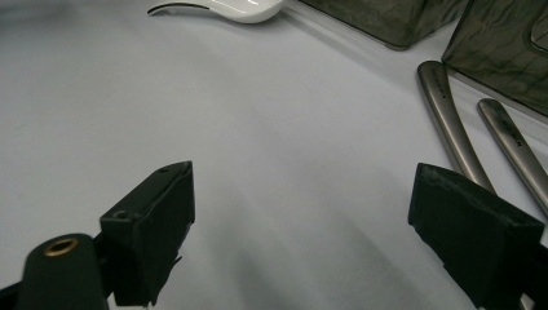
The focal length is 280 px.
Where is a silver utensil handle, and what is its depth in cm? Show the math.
Location: (503, 128)
Edge pixels: (509, 161), (529, 148)
Size in pixels = sqrt((529 - 509)^2 + (161 - 148)^2) = 24 px
Physical size: about 1.2 cm
Distance = focal length * physical size / size in pixels = 280 * 1.2 / 24 = 14.0 cm
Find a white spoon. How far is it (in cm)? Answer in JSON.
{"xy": [252, 12], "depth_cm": 21.6}
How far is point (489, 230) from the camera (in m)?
0.063
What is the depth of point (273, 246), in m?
0.118
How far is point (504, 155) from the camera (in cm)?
14.0
